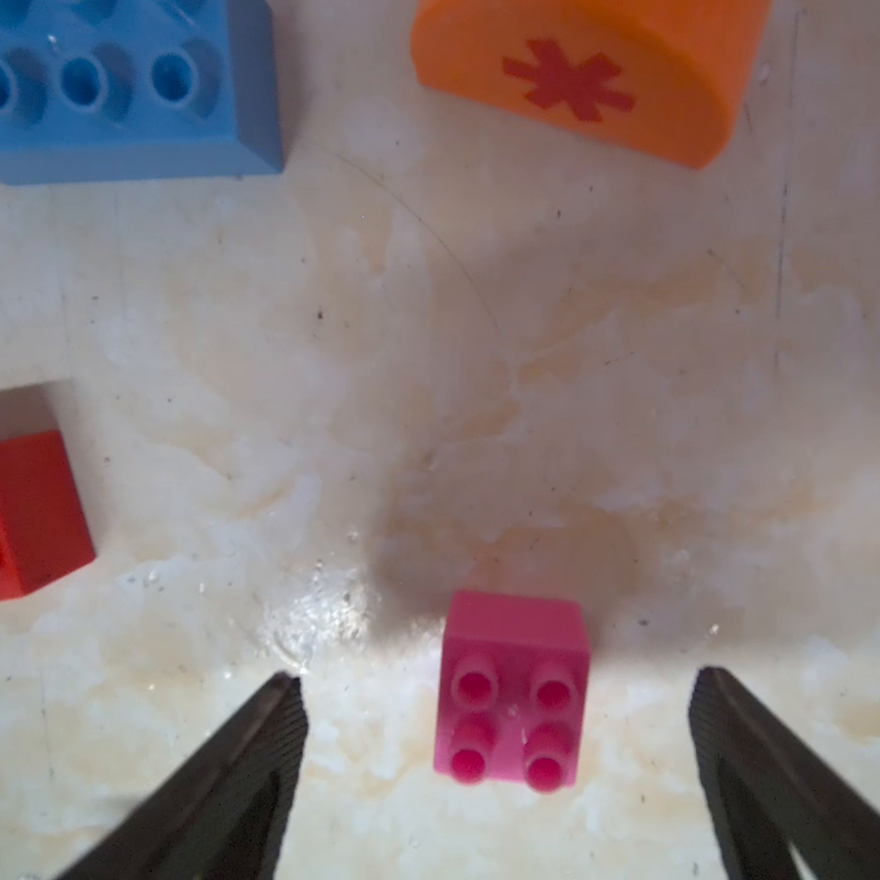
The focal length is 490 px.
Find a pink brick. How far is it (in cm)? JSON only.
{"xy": [514, 670], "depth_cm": 10.8}
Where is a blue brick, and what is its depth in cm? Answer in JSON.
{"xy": [26, 89], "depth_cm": 9.3}
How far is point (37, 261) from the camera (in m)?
0.118
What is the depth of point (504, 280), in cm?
11.7
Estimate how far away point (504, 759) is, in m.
0.111
